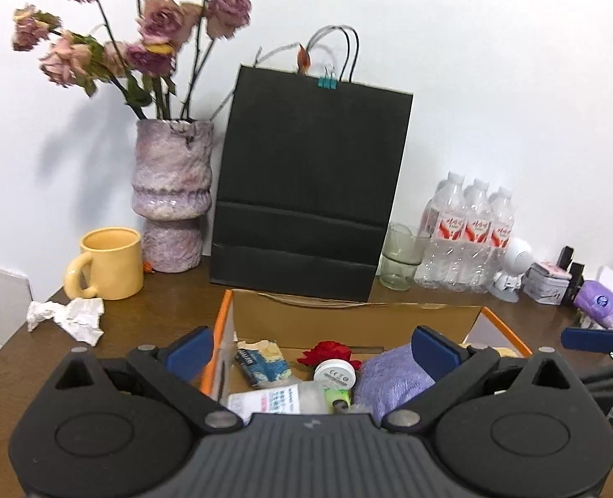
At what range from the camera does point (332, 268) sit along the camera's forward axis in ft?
1.56

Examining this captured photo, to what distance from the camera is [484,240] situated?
54.0 centimetres

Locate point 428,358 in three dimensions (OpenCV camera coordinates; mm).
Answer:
(51, 46, 118)

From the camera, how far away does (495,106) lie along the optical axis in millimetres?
497

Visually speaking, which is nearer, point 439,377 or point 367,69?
point 439,377

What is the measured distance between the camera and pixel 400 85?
0.49 m

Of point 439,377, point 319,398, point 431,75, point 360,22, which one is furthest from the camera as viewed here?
point 431,75

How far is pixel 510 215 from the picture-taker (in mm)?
534

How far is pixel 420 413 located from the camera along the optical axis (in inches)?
2.36

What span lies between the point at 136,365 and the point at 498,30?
748mm

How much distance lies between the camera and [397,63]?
47.0 cm

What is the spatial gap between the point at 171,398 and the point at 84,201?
65.3cm

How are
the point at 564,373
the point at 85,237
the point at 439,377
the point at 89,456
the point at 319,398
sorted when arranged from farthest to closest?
the point at 85,237 → the point at 319,398 → the point at 439,377 → the point at 564,373 → the point at 89,456

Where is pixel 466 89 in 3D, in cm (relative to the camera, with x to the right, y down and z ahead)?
(30.6, -30.8, 48.6)

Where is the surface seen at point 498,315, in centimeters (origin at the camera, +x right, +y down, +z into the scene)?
(36.5, 12.7, 50.3)

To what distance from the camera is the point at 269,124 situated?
0.41 m

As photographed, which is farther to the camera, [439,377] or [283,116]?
[283,116]

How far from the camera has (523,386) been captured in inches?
2.40

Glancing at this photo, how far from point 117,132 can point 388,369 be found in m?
0.60

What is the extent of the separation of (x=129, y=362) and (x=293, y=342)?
11.23 inches

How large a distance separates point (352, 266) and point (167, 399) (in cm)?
42.3

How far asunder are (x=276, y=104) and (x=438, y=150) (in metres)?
0.32

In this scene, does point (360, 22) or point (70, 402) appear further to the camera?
point (360, 22)
